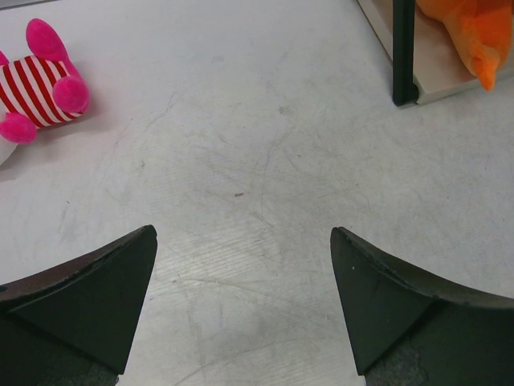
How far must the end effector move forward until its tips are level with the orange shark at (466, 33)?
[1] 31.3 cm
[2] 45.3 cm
[1] 31.3 cm
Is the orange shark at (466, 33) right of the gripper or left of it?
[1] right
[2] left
[1] right
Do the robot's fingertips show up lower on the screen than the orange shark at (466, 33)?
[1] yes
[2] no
[1] yes
